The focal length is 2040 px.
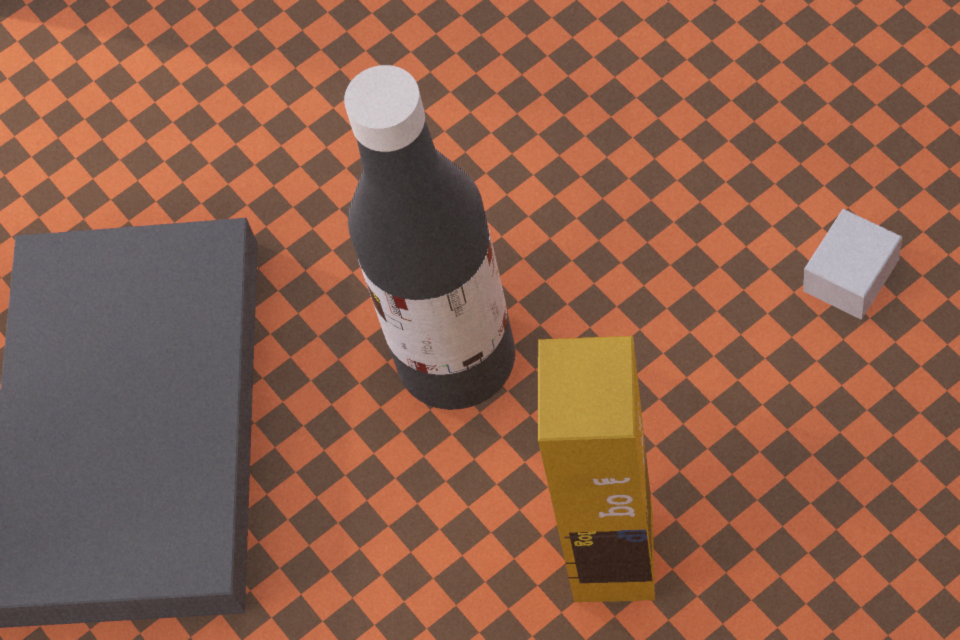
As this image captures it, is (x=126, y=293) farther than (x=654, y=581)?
Yes

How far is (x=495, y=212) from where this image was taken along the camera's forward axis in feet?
3.444

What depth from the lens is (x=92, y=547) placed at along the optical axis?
95.8 centimetres

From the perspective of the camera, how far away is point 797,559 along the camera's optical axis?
3.100 feet

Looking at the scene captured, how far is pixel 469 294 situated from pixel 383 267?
49mm

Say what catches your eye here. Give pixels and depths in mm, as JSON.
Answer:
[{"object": "box", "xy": [127, 423], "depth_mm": 986}]

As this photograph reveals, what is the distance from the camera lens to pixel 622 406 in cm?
78.7

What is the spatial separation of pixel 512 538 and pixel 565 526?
106 mm

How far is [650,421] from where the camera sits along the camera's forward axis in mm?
986

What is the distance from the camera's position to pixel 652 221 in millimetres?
1036

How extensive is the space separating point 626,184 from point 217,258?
21.2 cm

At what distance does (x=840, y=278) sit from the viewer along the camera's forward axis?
3.221 feet

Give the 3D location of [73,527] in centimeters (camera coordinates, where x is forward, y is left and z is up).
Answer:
(96.4, 19.2, -9.8)

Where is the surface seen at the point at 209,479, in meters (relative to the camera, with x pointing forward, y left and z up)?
(0.968, 0.128, -0.076)

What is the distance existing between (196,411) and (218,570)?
83mm

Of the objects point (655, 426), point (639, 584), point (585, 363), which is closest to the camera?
point (585, 363)

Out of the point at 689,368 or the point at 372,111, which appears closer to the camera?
the point at 372,111

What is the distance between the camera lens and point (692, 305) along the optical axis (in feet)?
3.319
